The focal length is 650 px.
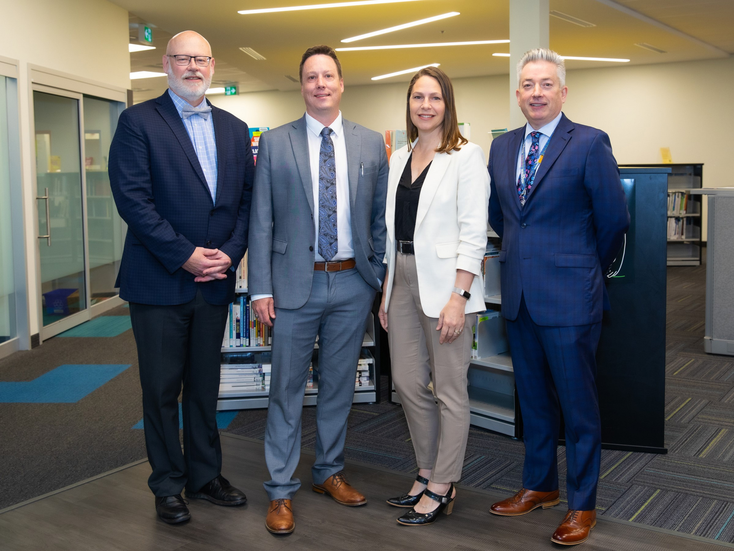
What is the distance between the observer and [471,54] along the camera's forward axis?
11.1 meters

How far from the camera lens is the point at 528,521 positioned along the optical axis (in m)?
2.44

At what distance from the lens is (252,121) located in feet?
54.1

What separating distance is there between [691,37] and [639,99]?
7.78ft

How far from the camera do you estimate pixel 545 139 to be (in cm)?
233

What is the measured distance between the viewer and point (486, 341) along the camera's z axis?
11.6ft

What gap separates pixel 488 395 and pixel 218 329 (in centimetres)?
174

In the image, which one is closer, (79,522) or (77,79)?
(79,522)

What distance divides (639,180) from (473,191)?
3.74 feet

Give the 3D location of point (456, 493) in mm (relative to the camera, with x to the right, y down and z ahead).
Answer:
(377, 918, 2725)

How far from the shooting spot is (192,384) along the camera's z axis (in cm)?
256

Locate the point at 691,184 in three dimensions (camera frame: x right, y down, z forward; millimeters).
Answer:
(5296, -1483, 10555)

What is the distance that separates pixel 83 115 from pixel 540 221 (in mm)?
5856

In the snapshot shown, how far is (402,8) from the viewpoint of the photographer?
757 cm

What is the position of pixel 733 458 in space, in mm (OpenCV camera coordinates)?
(1765, 880, 3109)

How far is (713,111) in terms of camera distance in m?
11.7

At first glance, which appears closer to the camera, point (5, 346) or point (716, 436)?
point (716, 436)

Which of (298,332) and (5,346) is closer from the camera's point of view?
(298,332)

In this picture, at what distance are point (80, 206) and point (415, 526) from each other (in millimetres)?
5518

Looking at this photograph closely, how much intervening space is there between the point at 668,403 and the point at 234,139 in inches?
120

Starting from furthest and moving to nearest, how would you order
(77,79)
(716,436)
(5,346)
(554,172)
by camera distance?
(77,79)
(5,346)
(716,436)
(554,172)

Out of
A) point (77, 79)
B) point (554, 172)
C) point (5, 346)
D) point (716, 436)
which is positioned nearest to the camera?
point (554, 172)

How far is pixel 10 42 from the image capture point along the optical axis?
5.27 m
